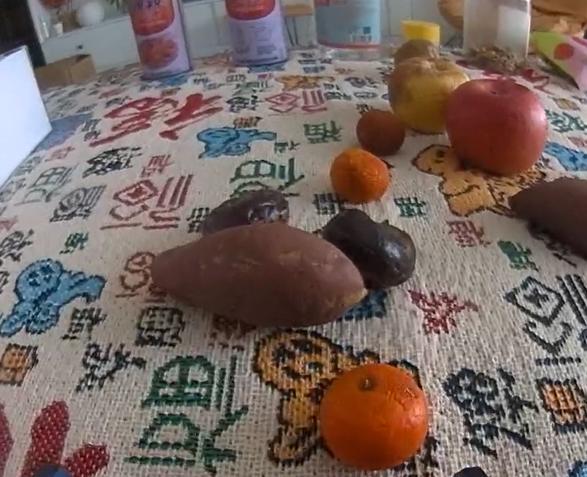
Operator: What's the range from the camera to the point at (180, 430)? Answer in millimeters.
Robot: 141 millimeters
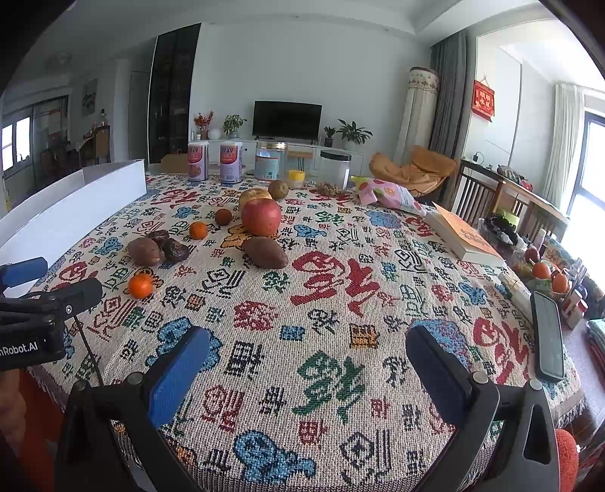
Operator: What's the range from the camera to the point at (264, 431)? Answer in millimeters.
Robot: 140 millimeters
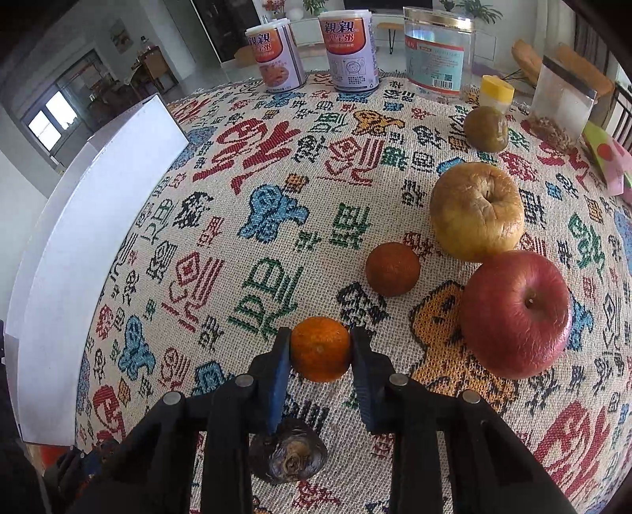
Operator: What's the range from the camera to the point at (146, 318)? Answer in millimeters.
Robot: 177 millimeters
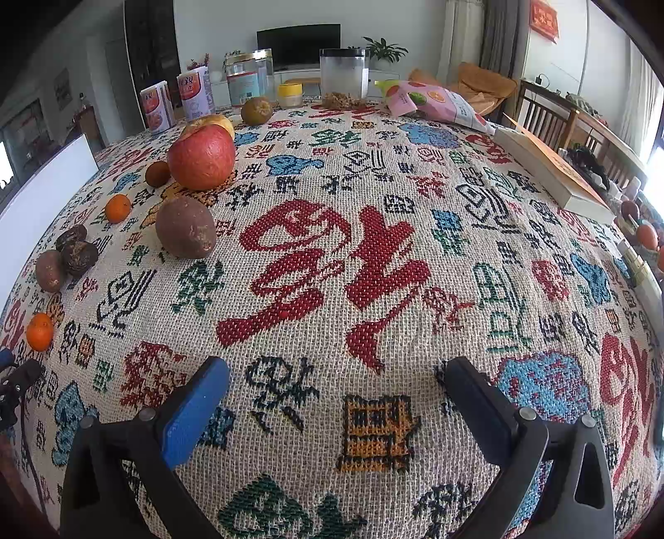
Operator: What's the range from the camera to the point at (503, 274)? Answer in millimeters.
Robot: 145 millimeters
